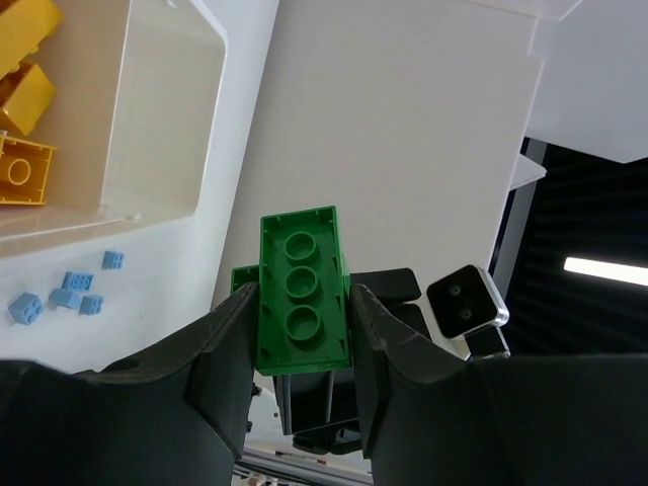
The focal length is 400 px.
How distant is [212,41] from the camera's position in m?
0.28

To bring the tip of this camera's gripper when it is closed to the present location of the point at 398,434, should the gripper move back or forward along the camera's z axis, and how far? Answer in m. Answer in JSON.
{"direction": "back", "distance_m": 0.090}

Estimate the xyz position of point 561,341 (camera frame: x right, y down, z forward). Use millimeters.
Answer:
(1913, 755, 3189)

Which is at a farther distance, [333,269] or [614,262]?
[614,262]

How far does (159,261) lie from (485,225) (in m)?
0.64

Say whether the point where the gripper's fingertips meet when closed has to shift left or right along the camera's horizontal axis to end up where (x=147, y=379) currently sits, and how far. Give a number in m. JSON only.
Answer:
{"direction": "left", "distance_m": 0.020}

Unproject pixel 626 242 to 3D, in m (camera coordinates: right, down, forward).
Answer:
(2.129, -0.045, 2.778)

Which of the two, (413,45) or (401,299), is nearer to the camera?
(401,299)

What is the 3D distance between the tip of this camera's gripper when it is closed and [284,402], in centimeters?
7.5

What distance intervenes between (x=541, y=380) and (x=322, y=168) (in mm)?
794

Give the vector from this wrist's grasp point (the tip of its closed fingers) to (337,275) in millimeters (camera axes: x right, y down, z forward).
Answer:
(10, -6, -2)

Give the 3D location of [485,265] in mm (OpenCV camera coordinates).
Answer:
(332, 35, 823)

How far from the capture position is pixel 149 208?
0.28m

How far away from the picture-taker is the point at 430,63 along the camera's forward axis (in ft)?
2.58

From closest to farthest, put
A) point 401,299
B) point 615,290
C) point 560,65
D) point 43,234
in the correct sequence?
point 43,234
point 401,299
point 560,65
point 615,290

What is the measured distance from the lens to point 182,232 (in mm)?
542

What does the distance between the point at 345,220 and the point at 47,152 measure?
0.64 meters

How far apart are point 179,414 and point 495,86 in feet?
2.93

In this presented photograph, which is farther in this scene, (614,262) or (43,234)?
(614,262)

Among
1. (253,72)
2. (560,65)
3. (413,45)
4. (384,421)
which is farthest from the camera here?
(560,65)

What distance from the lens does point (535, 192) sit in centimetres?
387.2

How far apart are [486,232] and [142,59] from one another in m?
0.72

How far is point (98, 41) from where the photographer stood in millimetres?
211

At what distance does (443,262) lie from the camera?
2.703ft

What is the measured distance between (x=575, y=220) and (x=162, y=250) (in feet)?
11.94

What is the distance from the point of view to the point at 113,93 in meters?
0.22

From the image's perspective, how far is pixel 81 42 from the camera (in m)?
0.21
